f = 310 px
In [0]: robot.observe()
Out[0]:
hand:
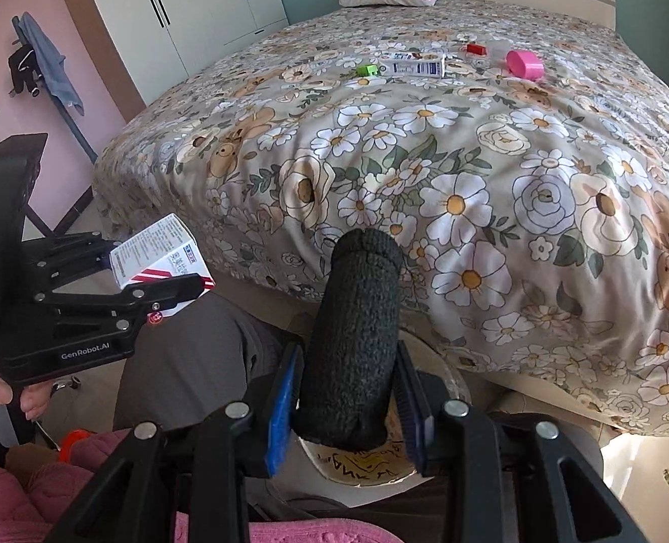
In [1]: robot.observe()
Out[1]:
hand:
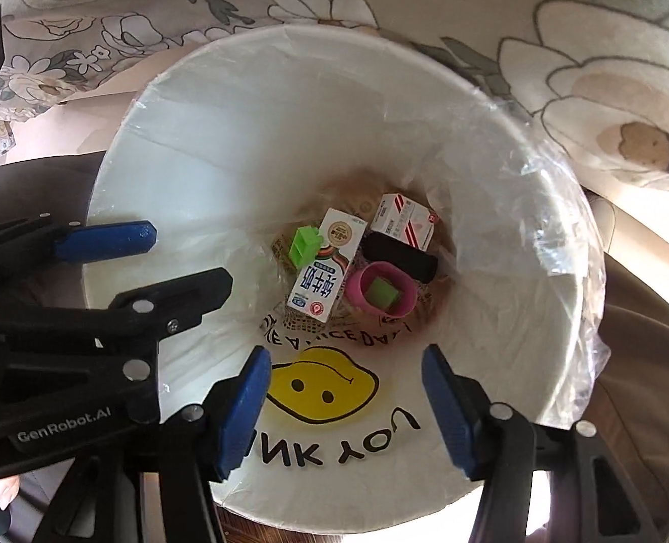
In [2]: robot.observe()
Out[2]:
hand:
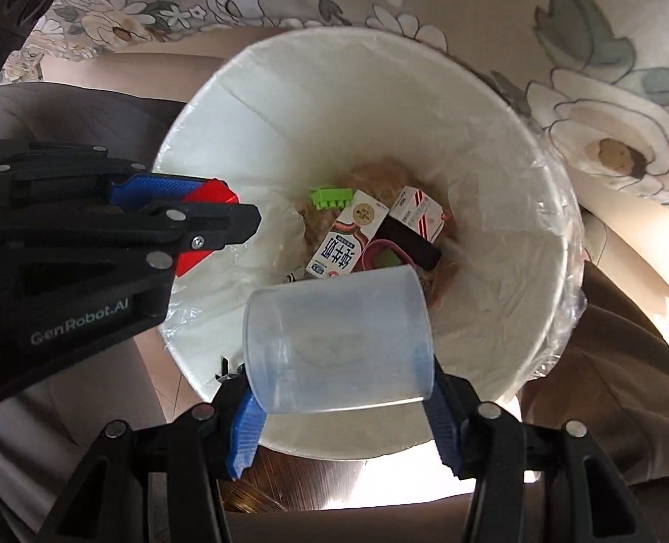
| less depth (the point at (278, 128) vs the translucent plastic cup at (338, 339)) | The translucent plastic cup at (338, 339). |
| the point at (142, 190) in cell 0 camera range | 22.8in. |
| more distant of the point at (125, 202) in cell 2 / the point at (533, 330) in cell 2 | The point at (533, 330) in cell 2. |
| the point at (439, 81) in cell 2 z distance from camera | 5.1in. |
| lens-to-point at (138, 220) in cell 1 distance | 6.4in. |
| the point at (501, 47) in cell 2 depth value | 2.9in. |
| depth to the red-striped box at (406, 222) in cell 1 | 12.0in. |
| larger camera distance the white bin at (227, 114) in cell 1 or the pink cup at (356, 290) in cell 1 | The pink cup. |
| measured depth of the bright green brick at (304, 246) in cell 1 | 12.3in. |
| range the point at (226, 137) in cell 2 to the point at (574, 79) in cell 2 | 8.1in. |
